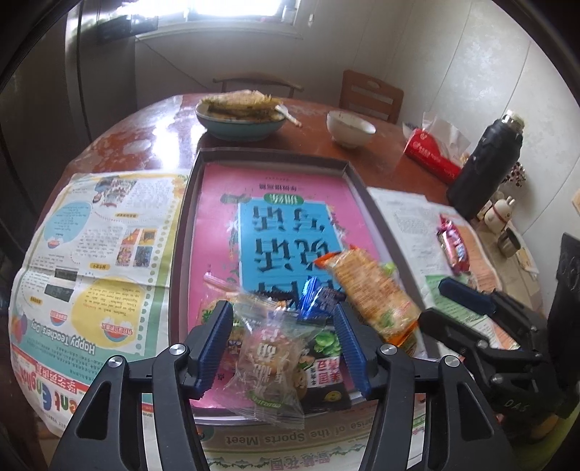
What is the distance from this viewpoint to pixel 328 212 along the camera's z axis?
0.922 feet

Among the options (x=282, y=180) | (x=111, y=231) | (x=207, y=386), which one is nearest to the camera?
(x=207, y=386)

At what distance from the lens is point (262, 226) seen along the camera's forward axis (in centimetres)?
24.4

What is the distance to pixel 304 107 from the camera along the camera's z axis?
1.917 ft

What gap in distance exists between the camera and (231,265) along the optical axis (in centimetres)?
20.8

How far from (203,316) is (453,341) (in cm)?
16.7

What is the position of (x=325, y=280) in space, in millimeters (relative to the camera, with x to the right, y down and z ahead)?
(40, 32, 220)

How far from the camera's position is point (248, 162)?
295mm

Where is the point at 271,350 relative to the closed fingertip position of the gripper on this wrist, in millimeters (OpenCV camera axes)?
(-8, 25, -9)

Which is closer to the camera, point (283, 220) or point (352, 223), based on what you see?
point (283, 220)

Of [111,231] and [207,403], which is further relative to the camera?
[111,231]

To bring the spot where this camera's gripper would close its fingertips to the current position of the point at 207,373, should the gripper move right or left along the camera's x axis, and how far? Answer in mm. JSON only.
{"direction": "left", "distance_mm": 29}

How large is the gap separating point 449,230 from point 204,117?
0.47 m

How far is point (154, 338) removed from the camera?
0.520 feet

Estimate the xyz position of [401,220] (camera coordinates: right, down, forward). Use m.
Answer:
(0.188, -0.045, 0.327)

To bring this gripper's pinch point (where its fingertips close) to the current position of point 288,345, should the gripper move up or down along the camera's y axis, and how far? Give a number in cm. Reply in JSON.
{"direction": "down", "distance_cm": 2.4}

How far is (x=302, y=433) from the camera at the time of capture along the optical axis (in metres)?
0.14

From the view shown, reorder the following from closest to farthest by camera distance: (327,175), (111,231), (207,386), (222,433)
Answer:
(207,386)
(222,433)
(111,231)
(327,175)

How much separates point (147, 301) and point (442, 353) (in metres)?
0.33

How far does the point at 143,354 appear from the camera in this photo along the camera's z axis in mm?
147

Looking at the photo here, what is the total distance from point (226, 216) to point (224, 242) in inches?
1.41

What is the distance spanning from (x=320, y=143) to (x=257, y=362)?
43.9cm

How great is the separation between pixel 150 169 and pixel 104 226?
0.13m

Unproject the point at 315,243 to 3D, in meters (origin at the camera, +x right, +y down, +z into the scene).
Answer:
(0.033, -0.005, 0.245)

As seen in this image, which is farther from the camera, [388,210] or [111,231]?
[388,210]

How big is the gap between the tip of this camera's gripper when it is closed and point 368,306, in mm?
67

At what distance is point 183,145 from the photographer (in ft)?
1.12
